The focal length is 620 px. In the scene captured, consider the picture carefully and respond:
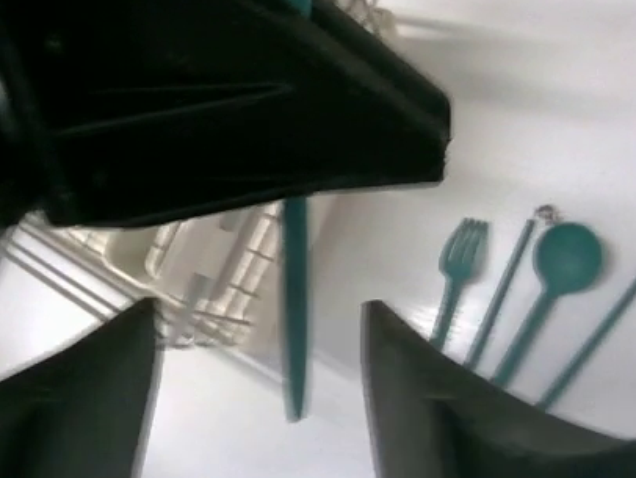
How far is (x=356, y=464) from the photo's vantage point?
437mm

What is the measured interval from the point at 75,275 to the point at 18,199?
1.764 ft

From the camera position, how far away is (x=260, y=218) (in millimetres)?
417

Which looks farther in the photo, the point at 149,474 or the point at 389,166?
the point at 149,474

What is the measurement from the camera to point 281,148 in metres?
0.13

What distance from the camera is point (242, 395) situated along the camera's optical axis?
0.50 m

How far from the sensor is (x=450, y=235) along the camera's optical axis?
0.45 meters

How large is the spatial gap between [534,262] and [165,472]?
34.0 cm

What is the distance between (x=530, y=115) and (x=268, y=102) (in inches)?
14.53

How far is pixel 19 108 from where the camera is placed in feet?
0.37

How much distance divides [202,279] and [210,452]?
0.635 ft

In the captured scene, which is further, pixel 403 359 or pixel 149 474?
pixel 149 474

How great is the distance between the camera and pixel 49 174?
0.12 m

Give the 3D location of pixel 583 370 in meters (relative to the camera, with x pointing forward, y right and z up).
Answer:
(0.387, 0.163, -0.081)

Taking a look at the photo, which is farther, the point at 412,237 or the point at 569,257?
the point at 412,237

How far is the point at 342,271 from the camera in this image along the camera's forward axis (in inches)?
19.09

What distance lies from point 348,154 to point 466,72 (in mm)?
385

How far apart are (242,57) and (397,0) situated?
0.46 metres

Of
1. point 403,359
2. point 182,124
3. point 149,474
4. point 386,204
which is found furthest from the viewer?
point 149,474

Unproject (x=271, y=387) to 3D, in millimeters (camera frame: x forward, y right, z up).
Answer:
(486, -37, -117)

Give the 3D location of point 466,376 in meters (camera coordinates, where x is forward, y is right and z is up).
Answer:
(0.095, 0.022, -0.021)

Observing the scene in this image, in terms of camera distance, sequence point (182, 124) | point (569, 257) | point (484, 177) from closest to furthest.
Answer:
point (182, 124) < point (569, 257) < point (484, 177)

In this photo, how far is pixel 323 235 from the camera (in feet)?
1.65
